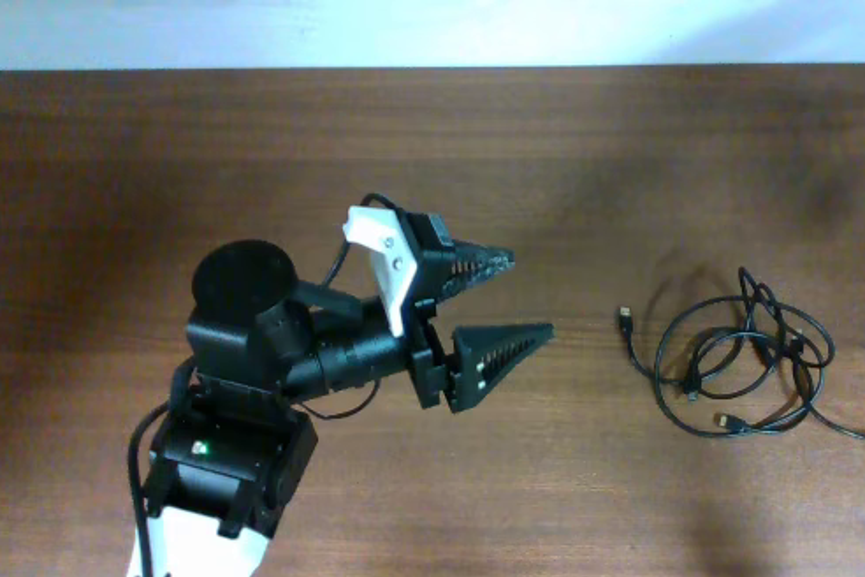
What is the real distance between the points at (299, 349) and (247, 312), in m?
0.056
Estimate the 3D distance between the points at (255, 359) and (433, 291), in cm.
17.3
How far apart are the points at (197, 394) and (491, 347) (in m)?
0.188
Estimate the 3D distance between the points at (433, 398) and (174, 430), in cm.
16.1
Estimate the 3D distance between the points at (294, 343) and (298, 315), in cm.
2.1
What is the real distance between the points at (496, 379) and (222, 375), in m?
0.178
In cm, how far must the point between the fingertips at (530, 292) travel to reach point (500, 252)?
4.0
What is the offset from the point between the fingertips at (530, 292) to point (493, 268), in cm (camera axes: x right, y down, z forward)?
-2.7, -1.9, 2.3
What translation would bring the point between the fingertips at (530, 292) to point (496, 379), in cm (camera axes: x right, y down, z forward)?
-2.3, 6.0, -2.7
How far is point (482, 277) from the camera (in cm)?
60.5
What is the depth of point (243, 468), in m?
0.469
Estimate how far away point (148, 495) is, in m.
0.463
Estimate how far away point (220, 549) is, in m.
0.450
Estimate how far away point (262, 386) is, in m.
0.474
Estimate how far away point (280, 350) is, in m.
0.480
